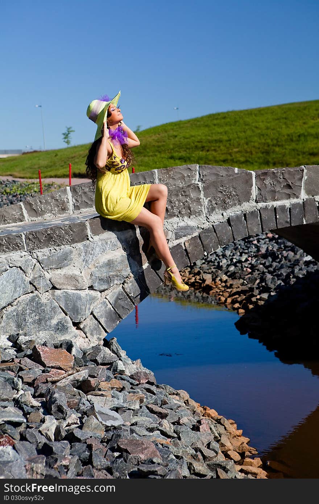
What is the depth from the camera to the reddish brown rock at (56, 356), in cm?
440.2
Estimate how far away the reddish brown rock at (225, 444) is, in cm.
472.3
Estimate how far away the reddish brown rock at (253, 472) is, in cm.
439.1
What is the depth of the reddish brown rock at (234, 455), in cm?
461.7
